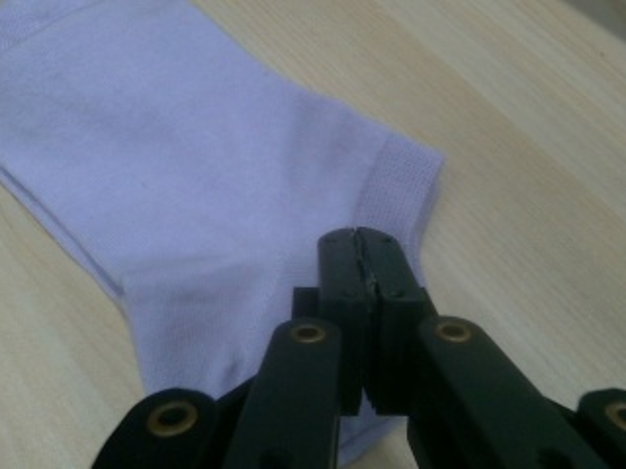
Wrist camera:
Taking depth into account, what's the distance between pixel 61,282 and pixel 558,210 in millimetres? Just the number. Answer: 147
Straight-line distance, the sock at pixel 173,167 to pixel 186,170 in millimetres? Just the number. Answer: 4
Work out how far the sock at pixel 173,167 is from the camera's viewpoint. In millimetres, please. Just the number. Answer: 116
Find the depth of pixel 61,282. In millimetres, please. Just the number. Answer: 122
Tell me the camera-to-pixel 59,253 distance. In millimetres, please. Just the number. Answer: 125
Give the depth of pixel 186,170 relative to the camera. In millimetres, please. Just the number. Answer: 115
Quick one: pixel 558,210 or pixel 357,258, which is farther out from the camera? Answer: pixel 558,210
